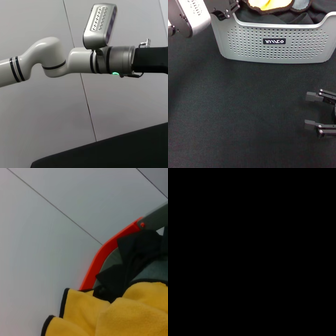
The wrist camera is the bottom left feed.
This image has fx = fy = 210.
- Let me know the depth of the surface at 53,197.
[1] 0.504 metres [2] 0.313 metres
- [1] 0.504 metres
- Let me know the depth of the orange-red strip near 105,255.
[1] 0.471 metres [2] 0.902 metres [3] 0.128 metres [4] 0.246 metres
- [1] 0.471 metres
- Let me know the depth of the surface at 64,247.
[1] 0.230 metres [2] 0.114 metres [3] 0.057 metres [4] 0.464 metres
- [4] 0.464 metres
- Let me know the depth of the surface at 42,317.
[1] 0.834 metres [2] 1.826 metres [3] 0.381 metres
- [3] 0.381 metres
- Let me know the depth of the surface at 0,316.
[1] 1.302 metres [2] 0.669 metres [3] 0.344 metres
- [3] 0.344 metres
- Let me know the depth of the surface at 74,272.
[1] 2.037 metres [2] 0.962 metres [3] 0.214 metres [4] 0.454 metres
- [4] 0.454 metres
